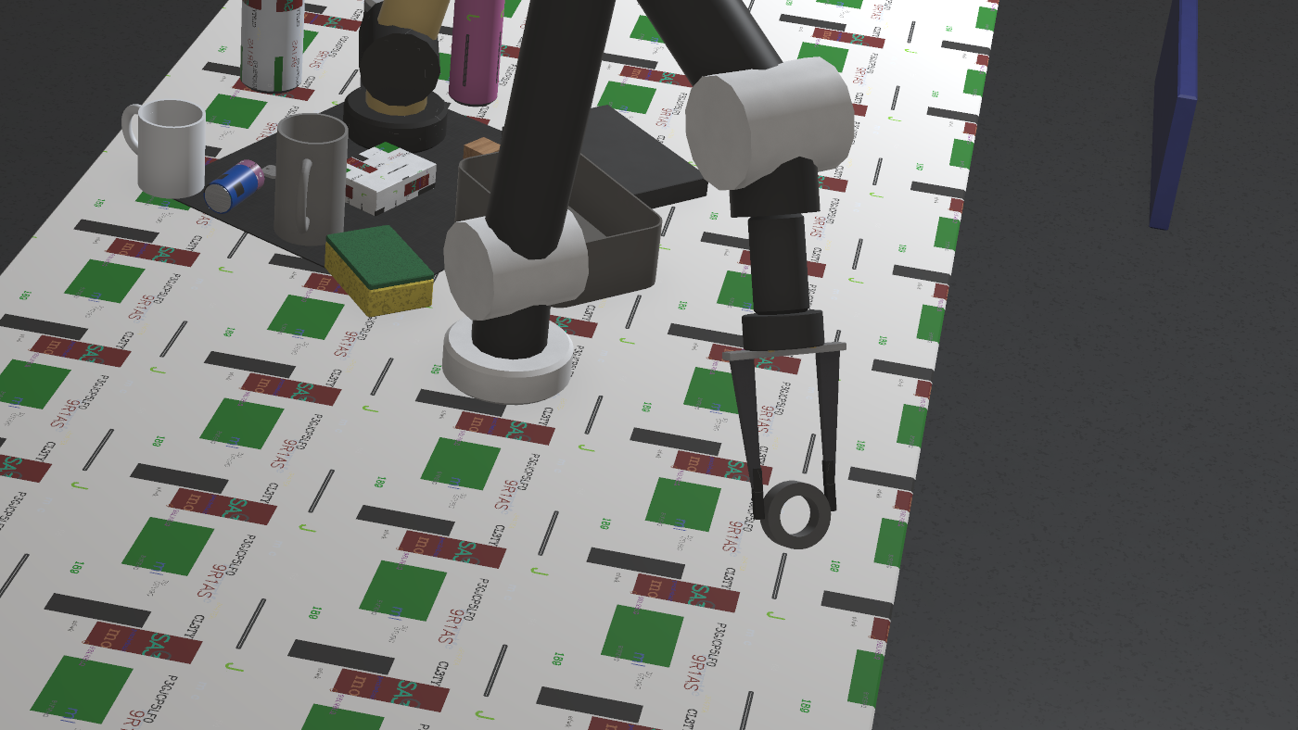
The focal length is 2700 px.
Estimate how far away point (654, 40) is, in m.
3.109
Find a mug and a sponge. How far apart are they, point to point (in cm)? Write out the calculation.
Mug: at (168, 146), depth: about 263.0 cm
Sponge: at (378, 270), depth: about 250.3 cm
Gap across the image: about 25.1 cm
Depth gap = 263.0 - 250.3 = 12.7 cm
Straight-line distance = sqrt(gap across the image^2 + depth gap^2) = sqrt(25.1^2 + 12.7^2) = 28.1 cm
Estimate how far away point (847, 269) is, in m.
2.677
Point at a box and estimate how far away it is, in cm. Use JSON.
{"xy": [387, 178], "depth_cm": 268.2}
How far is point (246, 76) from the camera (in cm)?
288.3
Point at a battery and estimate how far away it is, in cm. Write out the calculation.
Position in the image: (234, 186)
Edge pixels: (207, 205), (259, 168)
Size in the image = sqrt((259 - 207)^2 + (205 - 168)^2) = 64 px
Actual size: about 6.6 cm
Distance from the camera = focal length * actual size / size in the image = 2700 * 6.6 / 64 = 278.4 cm
